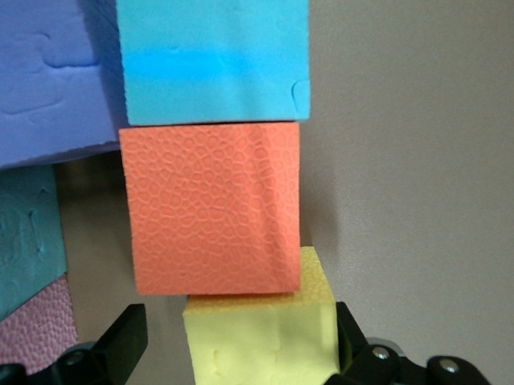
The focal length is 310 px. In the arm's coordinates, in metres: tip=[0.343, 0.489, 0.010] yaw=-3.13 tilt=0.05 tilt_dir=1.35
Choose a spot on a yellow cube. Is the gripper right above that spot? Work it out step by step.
Yellow cube: pixel (261, 336)
Spot straight below the gripper: (238, 306)
Error right in the image ≈ 0.012 m
Error up in the image ≈ 0.014 m (measured in the arm's xy plane; from this camera angle, the point appears below the landing spot)
Image right, in the arm's axes = (cos(yaw), sin(yaw)) = (cos(-3.13), sin(-3.13)) = (-1.000, -0.012)
Image up, in the arm's axes = (-sin(yaw), cos(yaw)) = (0.012, -1.000)
Move = error right × image right + error up × image up = 0.012 × (-1.000, -0.012) + 0.014 × (0.012, -1.000) = (-0.012, -0.014) m
New position = tip + move = (0.343, 0.489) + (-0.012, -0.014) = (0.331, 0.475) m
Length of the move = √((-0.012)² + (-0.014)²) = 0.018 m
Lined up (within 0.02 m)? 0.018 < 0.02, so yes
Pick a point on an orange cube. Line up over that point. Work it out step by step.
Orange cube: pixel (213, 212)
Spot straight below the gripper: (238, 306)
Error right in the image ≈ -0.003 m
Error up in the image ≈ 0.063 m
Image right, in the arm's axes = (cos(yaw), sin(yaw)) = (cos(-3.13), sin(-3.13)) = (-1.000, -0.012)
Image up, in the arm's axes = (-sin(yaw), cos(yaw)) = (0.012, -1.000)
Move = error right × image right + error up × image up = -0.003 × (-1.000, -0.012) + 0.063 × (0.012, -1.000) = (0.004, -0.063) m
New position = tip + move = (0.343, 0.489) + (0.004, -0.063) = (0.347, 0.426) m
Length of the move = √(0.004² + (-0.063)²) = 0.063 m
Lined up to begin with (within 0.02 m)? 0.063 ≥ 0.02, so no
